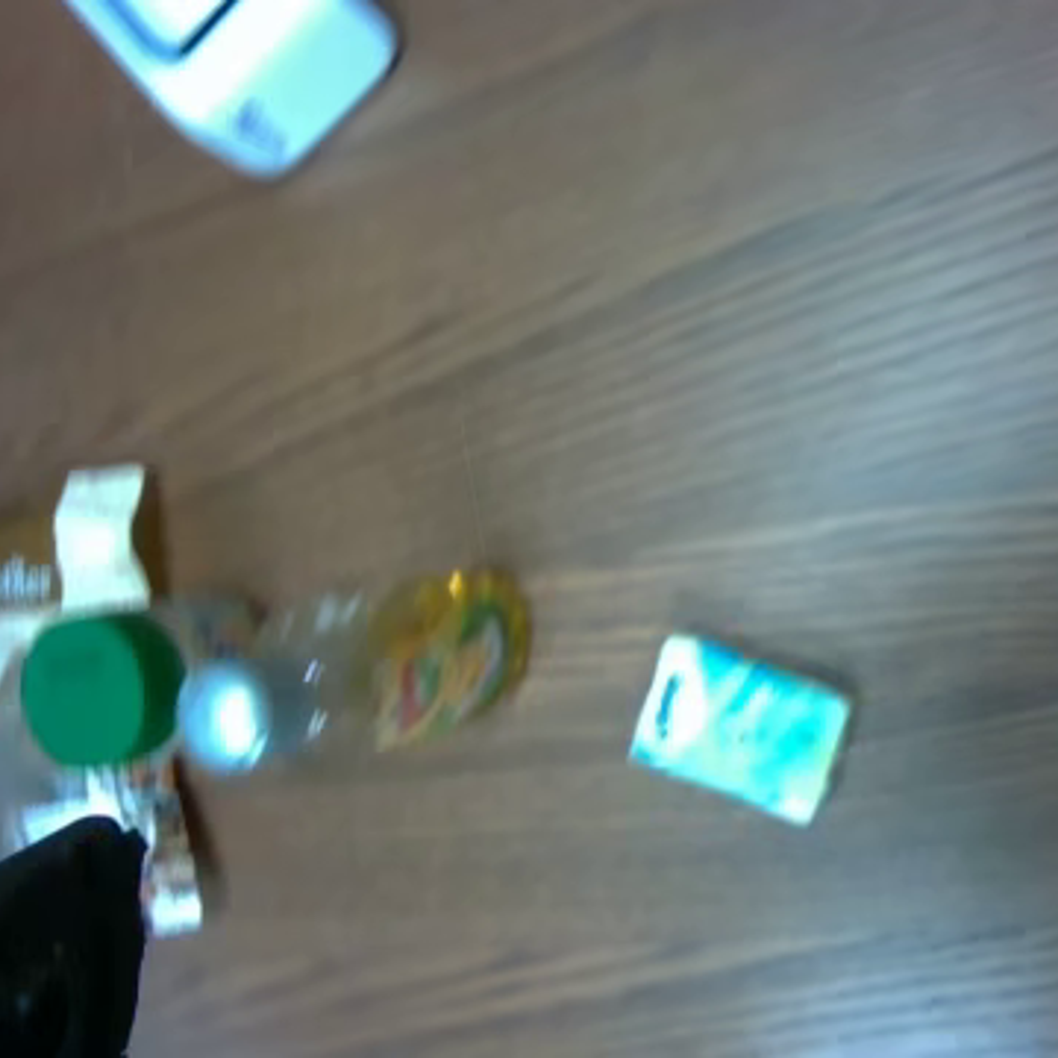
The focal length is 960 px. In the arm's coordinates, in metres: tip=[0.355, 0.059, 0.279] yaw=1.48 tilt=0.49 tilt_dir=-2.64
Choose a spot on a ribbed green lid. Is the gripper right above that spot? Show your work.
Ribbed green lid: at (104, 665)
Spot straight below the gripper: (855, 601)
Offset right in the image ~ -0.287 m
Offset up in the image ~ -0.029 m
Image right, in the arm's axes = (cos(yaw), sin(yaw)) = (cos(1.48), sin(1.48)) = (0.091, 0.996)
Image up, in the arm's axes = (-sin(yaw), cos(yaw)) = (-0.996, 0.091)
Move = offset right * image right + offset up * image up = -0.287 * (0.091, 0.996) + (-0.029) * (-0.996, 0.091) = (0.003, -0.288) m
Target = tip + move = (0.355, 0.059) + (0.003, -0.288) = (0.358, -0.229) m
Distance to move = sqrt(0.003**2 + (-0.288)**2) = 0.288 m
Lined up (within 0.02 m)? 0.288 >= 0.02, so no
